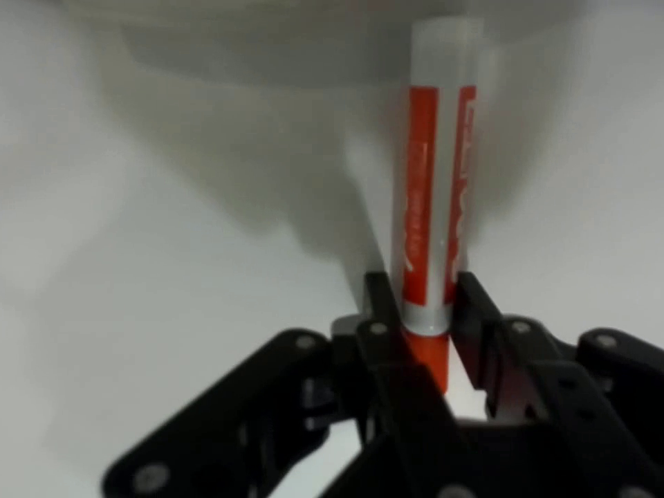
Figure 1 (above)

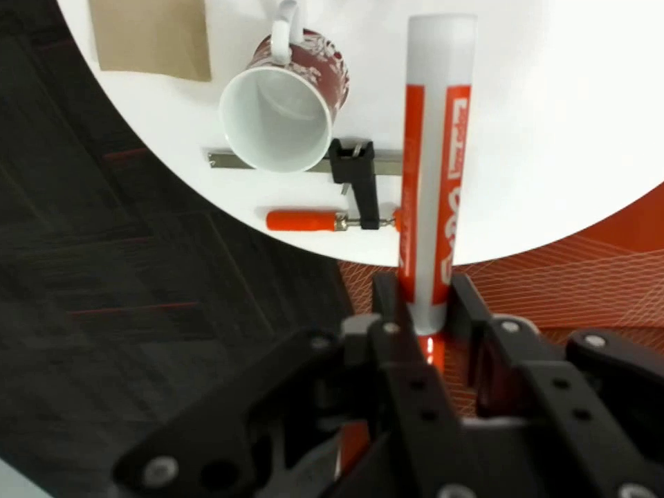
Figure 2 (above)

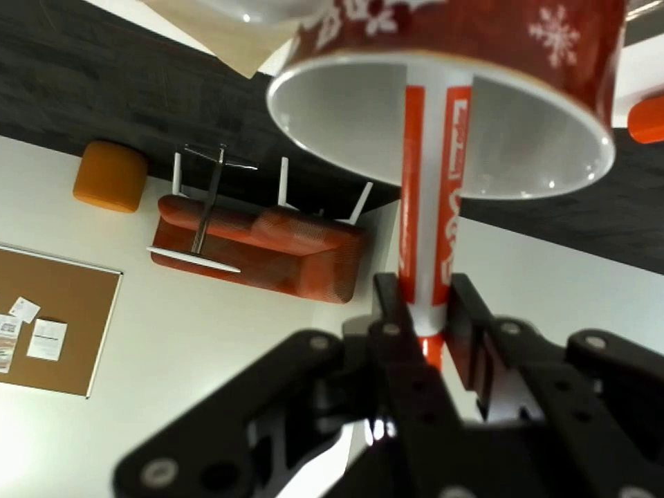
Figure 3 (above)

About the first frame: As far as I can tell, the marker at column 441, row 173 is 5.6 inches from the camera.
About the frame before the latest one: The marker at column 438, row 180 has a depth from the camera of 5.4 inches.
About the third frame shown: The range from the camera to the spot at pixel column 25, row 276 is 166.9 inches.
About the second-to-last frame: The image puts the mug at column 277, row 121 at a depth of 18.1 inches.
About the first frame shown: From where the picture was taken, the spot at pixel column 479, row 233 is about 6.5 inches away.
